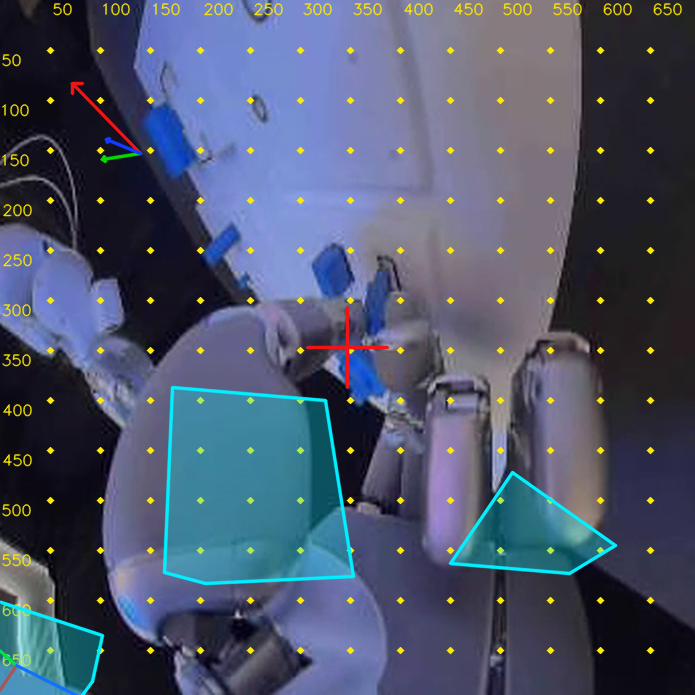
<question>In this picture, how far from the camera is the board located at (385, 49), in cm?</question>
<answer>6.9</answer>
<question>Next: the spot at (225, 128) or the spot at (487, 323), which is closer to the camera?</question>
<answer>spot at (487, 323)</answer>
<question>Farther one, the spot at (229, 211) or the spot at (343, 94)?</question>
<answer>spot at (229, 211)</answer>
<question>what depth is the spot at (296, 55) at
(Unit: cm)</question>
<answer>8.9</answer>
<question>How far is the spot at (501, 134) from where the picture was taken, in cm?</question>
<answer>6.8</answer>
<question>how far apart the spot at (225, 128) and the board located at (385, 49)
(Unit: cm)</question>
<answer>14.7</answer>
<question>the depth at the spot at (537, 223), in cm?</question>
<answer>7.6</answer>
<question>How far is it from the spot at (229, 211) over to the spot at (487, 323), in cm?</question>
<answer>25.5</answer>
